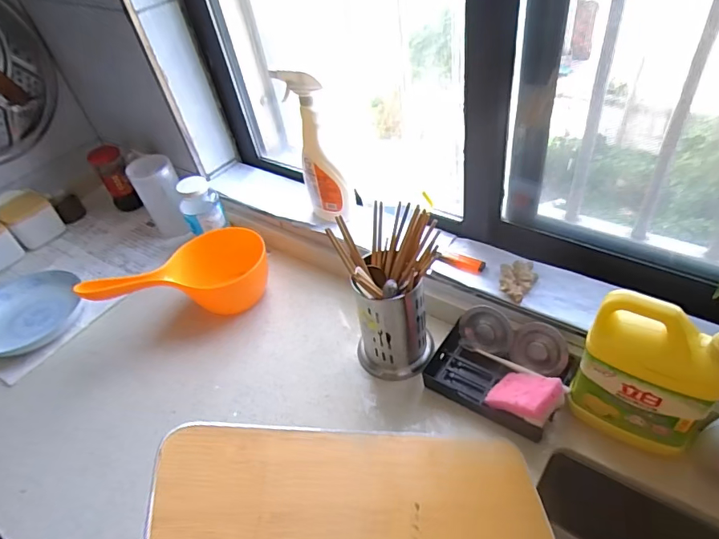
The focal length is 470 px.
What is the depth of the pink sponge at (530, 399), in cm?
62.5
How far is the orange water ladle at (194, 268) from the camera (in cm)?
81.4
